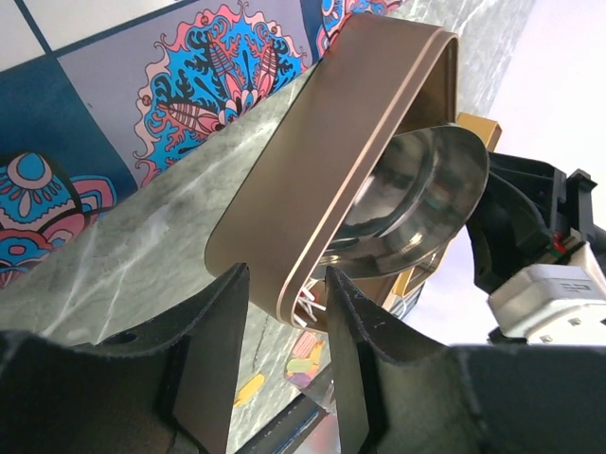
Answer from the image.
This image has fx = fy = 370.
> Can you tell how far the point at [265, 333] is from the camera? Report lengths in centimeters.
About 30.1 centimeters.
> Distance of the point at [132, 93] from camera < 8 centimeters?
No.
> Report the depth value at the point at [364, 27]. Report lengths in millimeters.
About 203 millimeters.
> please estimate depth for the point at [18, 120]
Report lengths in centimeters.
About 10.5 centimeters.
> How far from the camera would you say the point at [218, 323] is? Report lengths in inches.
About 3.8 inches.
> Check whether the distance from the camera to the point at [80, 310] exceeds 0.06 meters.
Yes.
